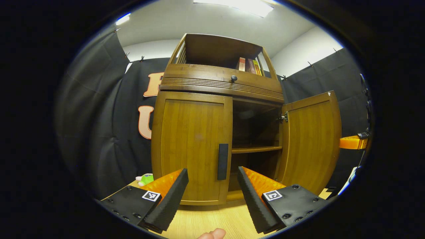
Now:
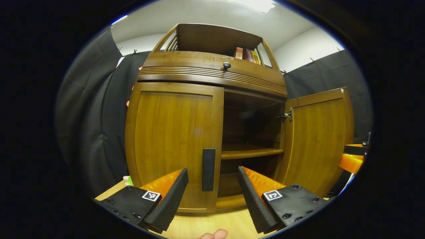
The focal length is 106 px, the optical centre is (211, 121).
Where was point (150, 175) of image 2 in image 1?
[173, 169]
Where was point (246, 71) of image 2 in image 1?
[249, 82]
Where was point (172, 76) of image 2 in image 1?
[191, 87]
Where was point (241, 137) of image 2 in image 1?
[246, 138]
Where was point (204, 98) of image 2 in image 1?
[218, 105]
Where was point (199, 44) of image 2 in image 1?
[205, 54]
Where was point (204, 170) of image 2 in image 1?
[219, 161]
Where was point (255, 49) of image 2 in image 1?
[256, 59]
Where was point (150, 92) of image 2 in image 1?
[174, 100]
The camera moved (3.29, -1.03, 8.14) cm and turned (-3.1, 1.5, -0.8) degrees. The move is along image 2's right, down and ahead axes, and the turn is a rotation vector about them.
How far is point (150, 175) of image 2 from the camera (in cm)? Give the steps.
In image 1: (173, 169)
Lens distortion: too large to triangulate
Estimated depth ≈ 22.5 cm
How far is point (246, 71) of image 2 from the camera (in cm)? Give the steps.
In image 1: (249, 82)
Lens distortion: too large to triangulate
Estimated depth ≈ 32.0 cm
